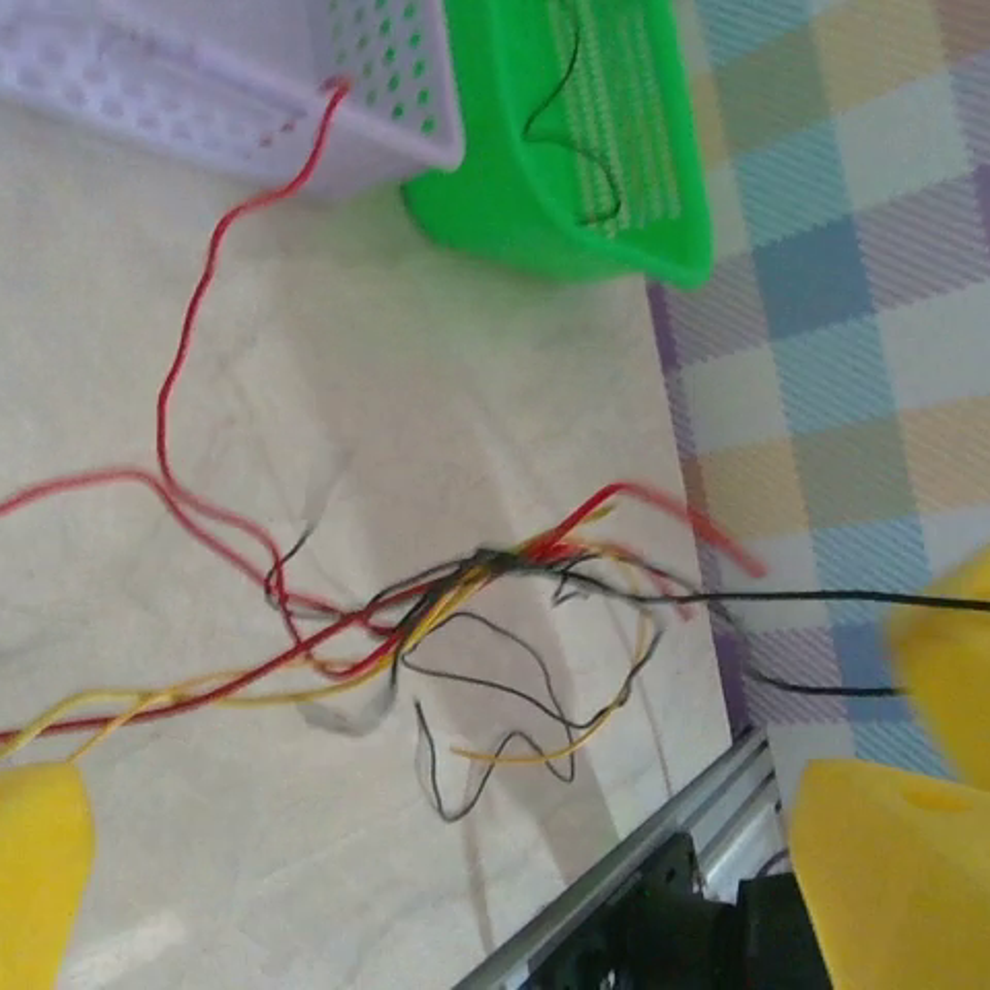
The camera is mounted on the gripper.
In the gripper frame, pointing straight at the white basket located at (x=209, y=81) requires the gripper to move up.
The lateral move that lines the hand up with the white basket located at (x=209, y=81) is 7.8 cm left.
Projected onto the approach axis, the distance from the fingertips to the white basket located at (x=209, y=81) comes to 24.6 cm.
